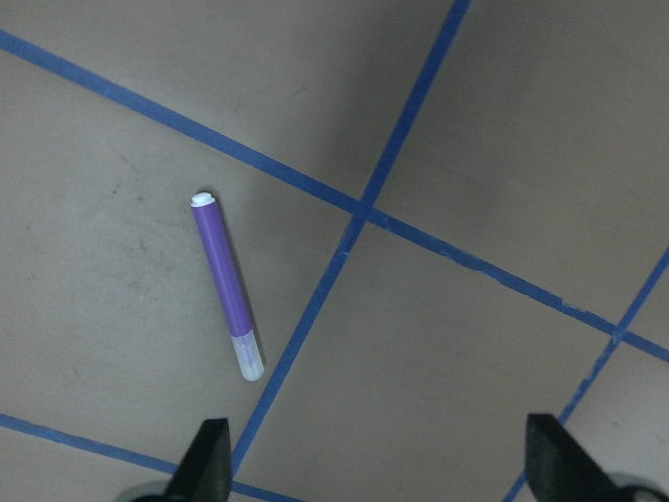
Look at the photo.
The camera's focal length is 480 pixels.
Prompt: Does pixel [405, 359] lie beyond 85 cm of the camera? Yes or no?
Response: No

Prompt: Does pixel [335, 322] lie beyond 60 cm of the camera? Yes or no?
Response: No

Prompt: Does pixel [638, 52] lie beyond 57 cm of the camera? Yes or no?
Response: No

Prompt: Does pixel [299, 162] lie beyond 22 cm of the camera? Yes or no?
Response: Yes

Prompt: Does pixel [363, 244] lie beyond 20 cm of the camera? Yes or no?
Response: Yes

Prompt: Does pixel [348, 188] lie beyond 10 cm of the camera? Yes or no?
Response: Yes

